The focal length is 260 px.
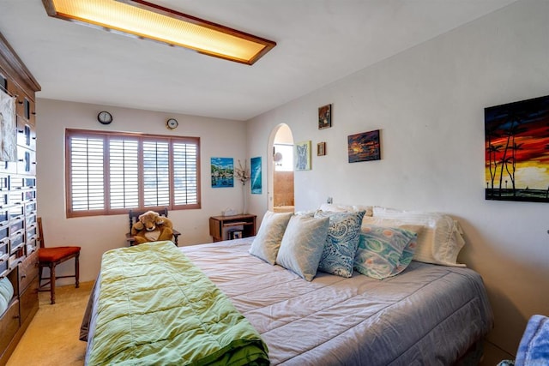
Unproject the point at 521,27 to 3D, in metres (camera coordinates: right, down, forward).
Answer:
(1.55, -0.98, 1.66)

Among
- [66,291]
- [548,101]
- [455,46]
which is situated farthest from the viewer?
[66,291]

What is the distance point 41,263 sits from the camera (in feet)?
9.83

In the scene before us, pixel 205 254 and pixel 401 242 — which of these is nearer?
pixel 401 242

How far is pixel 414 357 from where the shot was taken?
1252 millimetres

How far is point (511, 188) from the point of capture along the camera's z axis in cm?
169

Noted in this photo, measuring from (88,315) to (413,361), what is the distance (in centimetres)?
222

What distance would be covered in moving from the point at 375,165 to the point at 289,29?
144 cm

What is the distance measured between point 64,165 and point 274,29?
3.40 m

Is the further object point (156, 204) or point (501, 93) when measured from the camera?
point (156, 204)

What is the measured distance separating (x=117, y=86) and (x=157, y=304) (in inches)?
107

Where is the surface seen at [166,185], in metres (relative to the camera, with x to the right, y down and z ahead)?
(-1.75, 0.04, 4.29)

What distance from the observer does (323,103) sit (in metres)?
3.11

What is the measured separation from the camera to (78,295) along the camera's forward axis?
3.24 metres

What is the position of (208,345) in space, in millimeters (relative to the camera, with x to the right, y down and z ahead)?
(-240, 585, 952)

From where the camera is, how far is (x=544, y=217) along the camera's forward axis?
1.58m

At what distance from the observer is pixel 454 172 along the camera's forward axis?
6.53 feet

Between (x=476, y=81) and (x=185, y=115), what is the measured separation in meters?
3.85

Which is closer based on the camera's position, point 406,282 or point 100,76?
point 406,282

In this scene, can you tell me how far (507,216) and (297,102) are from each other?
8.38 ft

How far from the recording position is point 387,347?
118cm

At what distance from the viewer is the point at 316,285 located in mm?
1662

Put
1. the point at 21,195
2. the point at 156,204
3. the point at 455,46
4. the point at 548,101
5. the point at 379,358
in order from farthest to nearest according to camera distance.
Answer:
the point at 156,204 > the point at 21,195 > the point at 455,46 > the point at 548,101 > the point at 379,358
